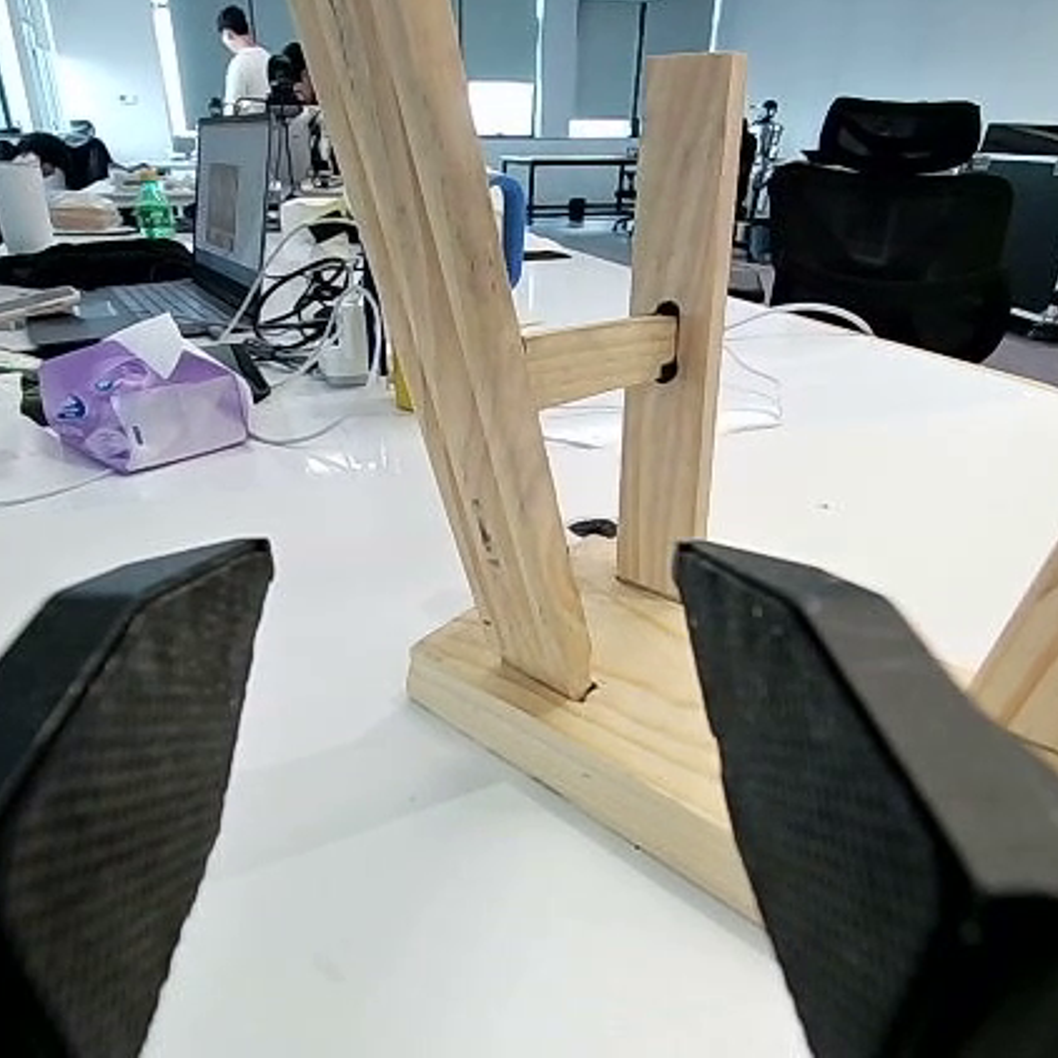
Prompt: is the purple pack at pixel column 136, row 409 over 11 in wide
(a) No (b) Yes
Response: a

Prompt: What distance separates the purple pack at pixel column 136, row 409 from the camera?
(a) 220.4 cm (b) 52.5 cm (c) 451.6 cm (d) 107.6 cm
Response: b

